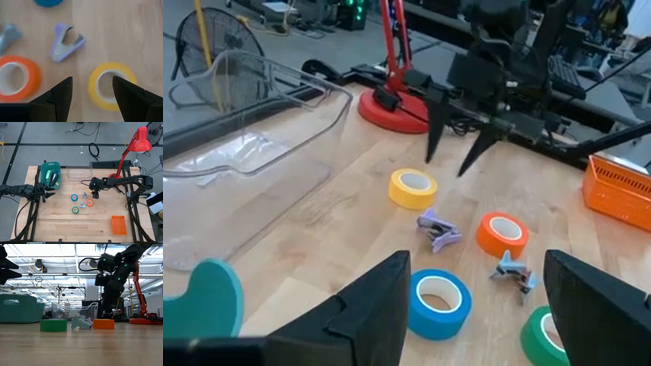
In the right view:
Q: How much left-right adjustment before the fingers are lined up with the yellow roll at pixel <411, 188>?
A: left: 52 mm
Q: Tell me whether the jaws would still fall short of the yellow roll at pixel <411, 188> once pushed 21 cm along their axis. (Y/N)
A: Y
